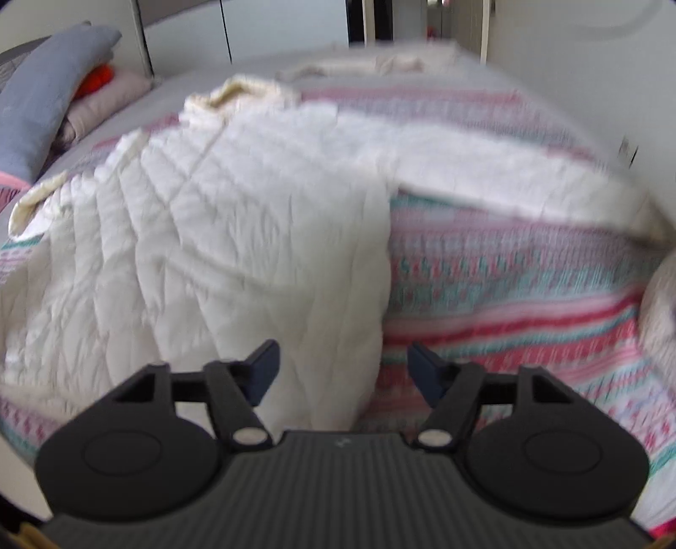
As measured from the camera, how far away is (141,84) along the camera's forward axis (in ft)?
3.480

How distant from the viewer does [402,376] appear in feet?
0.609

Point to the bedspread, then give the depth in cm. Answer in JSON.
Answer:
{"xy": [527, 294], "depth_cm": 21.5}

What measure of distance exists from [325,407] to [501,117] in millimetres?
554

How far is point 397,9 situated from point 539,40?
252.1 cm

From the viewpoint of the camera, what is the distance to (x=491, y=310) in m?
0.211

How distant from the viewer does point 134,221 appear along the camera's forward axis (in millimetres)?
302

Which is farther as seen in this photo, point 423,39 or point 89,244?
point 423,39

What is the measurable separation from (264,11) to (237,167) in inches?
81.46

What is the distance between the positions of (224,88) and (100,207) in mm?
376

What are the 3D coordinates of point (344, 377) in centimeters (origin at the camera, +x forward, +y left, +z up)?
(18.0, -0.2, -6.3)

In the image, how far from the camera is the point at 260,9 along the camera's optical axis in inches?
60.17

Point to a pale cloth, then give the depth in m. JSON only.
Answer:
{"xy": [381, 63], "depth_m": 0.742}

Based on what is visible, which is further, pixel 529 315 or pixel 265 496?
pixel 529 315

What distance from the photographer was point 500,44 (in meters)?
1.395

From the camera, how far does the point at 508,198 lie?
0.293 m

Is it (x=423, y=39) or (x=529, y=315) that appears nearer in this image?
(x=529, y=315)

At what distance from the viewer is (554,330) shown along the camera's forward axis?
19.0 centimetres

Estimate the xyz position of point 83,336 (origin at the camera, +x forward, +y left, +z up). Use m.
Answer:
(0.193, 0.217, -0.054)
